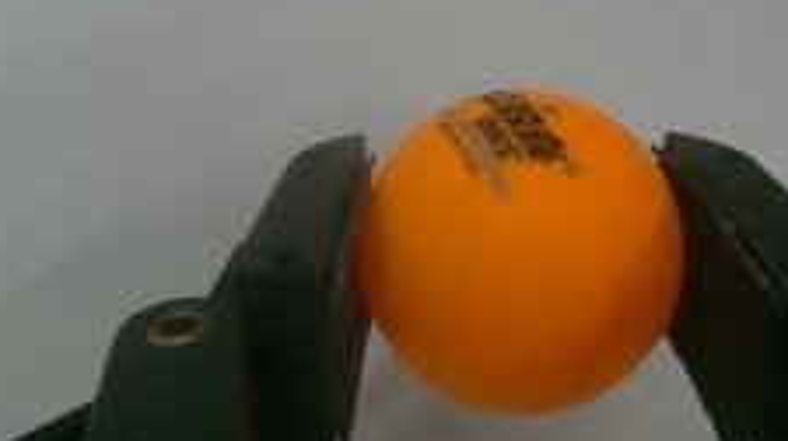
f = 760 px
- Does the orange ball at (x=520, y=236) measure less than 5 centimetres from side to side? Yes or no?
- Yes.
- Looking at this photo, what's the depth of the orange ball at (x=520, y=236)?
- 6.8 centimetres.
